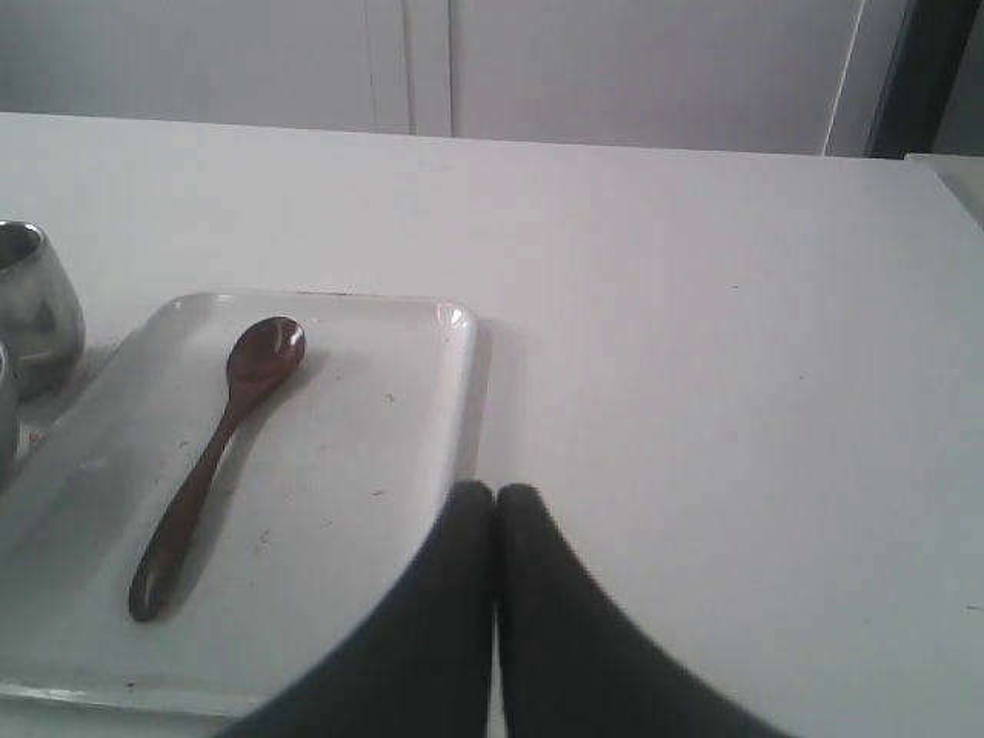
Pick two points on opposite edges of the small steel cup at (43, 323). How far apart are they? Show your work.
Actual size ≈ 8.7 cm
Edge pixels: (43, 232), (43, 394)
Apparent size = 394 − 232 = 162 px
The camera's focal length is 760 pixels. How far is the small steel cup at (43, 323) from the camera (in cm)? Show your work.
Distance = focal length × actual size ÷ apparent size = 760 × 8.7 ÷ 162 = 40.8 cm
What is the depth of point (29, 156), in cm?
71.7
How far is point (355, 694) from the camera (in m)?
0.061
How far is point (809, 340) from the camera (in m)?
0.457
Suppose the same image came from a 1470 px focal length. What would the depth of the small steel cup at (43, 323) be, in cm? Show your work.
Distance = focal length × actual size ÷ apparent size = 1470 × 8.7 ÷ 162 = 78.9 cm
